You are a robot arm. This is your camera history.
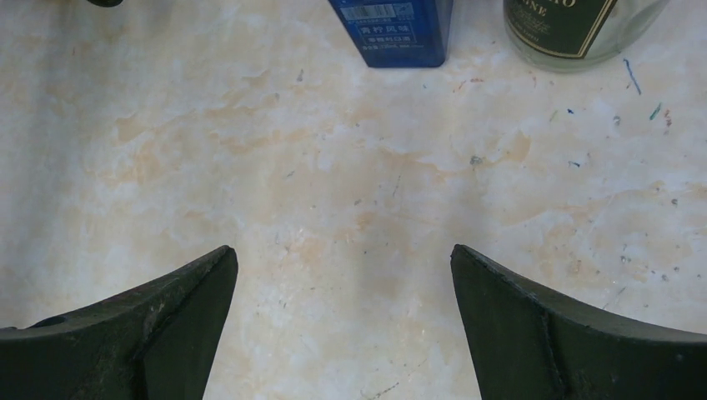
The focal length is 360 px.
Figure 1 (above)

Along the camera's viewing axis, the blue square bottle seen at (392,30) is 21.6 centimeters out.
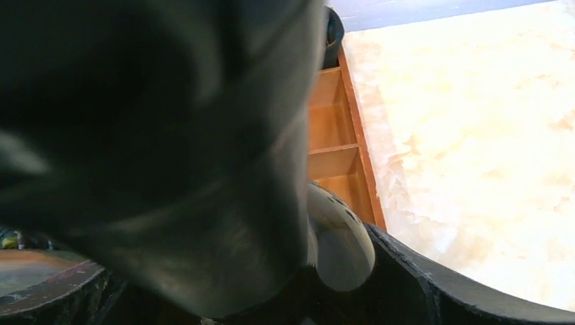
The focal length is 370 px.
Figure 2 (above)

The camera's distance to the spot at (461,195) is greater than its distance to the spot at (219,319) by 22.1 centimeters.
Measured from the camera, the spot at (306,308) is 9.0 centimeters away.
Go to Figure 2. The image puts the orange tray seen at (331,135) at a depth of 35.2 centimeters.
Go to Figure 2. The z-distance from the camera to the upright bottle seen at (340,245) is 9.8 centimeters.
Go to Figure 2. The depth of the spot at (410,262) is 10.1 centimeters.
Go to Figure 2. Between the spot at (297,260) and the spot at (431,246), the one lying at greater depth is the spot at (431,246).
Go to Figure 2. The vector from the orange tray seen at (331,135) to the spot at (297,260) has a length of 27.0 centimeters.
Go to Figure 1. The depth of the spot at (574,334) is 6.9 centimeters.
